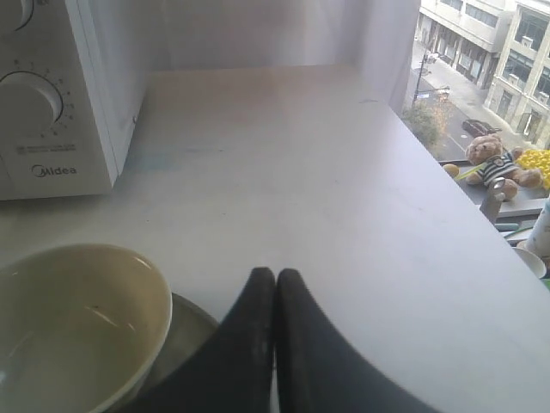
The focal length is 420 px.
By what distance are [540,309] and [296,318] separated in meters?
0.235

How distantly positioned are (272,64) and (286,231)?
0.479 m

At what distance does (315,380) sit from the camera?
0.067 metres

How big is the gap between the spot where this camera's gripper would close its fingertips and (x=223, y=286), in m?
0.161

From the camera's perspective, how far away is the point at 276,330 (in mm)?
100

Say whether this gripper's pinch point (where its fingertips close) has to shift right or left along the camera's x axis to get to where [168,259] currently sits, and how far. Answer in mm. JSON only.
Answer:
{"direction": "left", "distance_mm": 74}

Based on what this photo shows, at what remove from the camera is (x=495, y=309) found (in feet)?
0.849

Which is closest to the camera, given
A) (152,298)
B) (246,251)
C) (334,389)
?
(334,389)

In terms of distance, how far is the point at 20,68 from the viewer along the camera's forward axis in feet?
0.906

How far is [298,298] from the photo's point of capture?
0.098 meters

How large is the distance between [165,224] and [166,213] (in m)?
0.013

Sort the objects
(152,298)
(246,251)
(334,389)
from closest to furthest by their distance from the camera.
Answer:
1. (334,389)
2. (152,298)
3. (246,251)

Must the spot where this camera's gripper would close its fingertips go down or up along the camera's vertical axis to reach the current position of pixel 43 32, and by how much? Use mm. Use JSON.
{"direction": "up", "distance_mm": 131}

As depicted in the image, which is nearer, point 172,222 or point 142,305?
point 142,305

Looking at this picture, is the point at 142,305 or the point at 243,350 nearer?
the point at 243,350

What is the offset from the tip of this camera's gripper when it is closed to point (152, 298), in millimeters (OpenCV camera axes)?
(-63, 24, 101)

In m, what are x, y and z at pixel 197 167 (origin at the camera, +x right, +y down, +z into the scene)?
(-0.074, -0.022, 0.408)

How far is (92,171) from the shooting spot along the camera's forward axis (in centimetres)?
32.8

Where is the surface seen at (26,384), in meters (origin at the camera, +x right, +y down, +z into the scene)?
(-0.121, 0.095, 0.209)

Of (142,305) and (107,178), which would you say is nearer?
(142,305)

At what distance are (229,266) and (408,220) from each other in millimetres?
144

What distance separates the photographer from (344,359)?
75 millimetres

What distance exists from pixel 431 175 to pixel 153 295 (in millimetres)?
274

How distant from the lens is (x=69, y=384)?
0.211 metres

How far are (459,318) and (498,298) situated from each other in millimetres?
33

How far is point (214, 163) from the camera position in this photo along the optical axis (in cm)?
41.3

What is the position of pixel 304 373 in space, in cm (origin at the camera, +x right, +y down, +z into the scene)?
(0.5, 3.0, 6.9)
